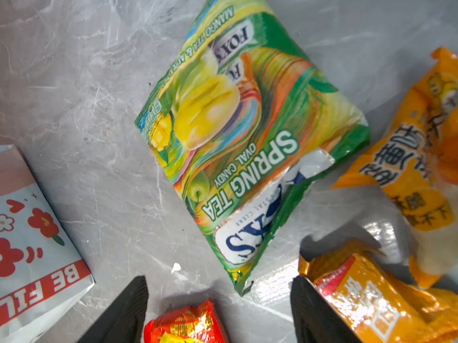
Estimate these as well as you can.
Split the photo with one vertical cut so the green Spring Tea candy packet at <250, 136> and the orange foil packet at <385, 310> land in different parts: is the green Spring Tea candy packet at <250, 136> in the left or right part? left
If columns are counted from the image's left edge, is the green Spring Tea candy packet at <250, 136>'s column number minus the orange foil packet at <385, 310>'s negative or positive? negative
